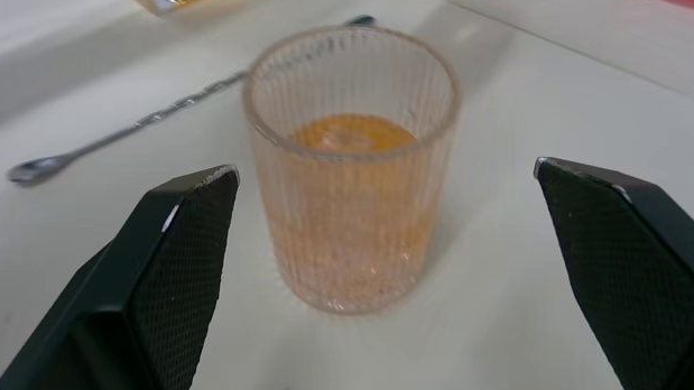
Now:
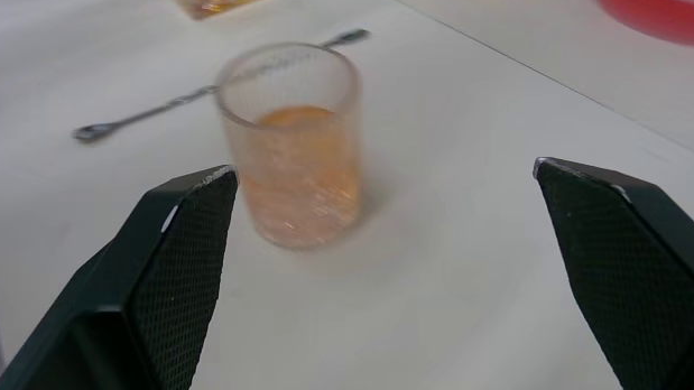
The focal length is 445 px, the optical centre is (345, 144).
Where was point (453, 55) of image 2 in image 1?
[478, 38]
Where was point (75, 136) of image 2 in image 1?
[12, 178]
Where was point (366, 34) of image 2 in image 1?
[371, 20]
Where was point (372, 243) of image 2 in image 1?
[446, 289]
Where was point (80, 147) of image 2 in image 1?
[19, 191]
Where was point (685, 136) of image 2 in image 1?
out of view
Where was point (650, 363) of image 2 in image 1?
on the gripper
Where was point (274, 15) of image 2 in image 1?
[254, 4]
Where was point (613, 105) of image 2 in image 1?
[677, 83]
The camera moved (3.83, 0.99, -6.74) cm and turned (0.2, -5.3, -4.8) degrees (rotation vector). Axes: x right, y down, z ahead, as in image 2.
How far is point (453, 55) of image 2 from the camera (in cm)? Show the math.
In image 1: (478, 38)
Lens distortion: small
Without the rotation = (478, 38) rotated by (-0.2, 5.3, 4.8) degrees = (533, 50)
Disparity in x = 533 - 453 = 80 px
Pixels from centre = 533 - 345 = 188 px
Depth = (focal length × move right - pixels from centre × move ahead) / disparity = (445 × 3.83 - 188 × (-6.74)) / 80 = (1704.35 - (-1267.12)) / 80 = 2971.47 / 80 = 37.1 cm
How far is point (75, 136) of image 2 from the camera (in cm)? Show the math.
In image 1: (12, 178)
Lens distortion: small
Without the rotation = (12, 178) rotated by (-0.2, 5.3, 4.8) degrees = (71, 153)
Disparity in y = 153 - 136 = 17 px
Pixels from centre = 153 - 144 = 9 px
Depth = (focal length × move down - pixels from centre × move ahead) / disparity = (445 × 0.99 - 9 × (-6.74)) / 17 = (440.55 - (-60.66)) / 17 = 501.21 / 17 = 29.5 cm
